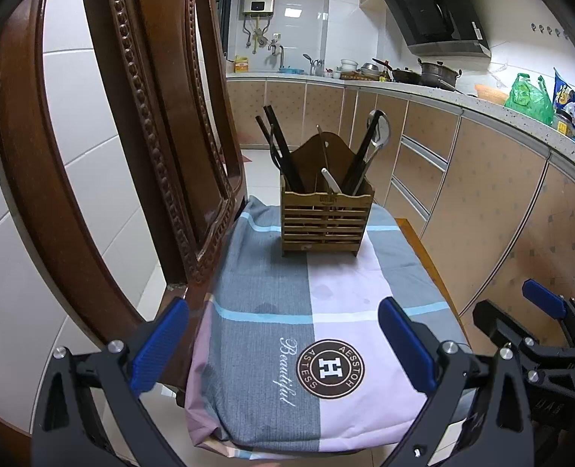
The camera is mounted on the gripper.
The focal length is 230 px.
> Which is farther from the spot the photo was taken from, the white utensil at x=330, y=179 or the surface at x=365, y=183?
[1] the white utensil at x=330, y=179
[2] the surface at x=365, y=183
2
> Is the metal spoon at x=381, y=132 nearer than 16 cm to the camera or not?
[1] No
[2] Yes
1
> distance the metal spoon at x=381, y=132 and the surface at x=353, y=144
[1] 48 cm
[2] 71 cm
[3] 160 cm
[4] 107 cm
3
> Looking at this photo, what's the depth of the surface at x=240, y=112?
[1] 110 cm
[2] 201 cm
2
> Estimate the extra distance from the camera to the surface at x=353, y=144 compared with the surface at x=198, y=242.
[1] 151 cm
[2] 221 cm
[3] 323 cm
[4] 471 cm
1
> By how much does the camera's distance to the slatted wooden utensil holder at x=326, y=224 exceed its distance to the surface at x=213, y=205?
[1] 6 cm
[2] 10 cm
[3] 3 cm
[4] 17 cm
1
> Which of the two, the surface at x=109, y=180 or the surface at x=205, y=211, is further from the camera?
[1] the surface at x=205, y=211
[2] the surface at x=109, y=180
2
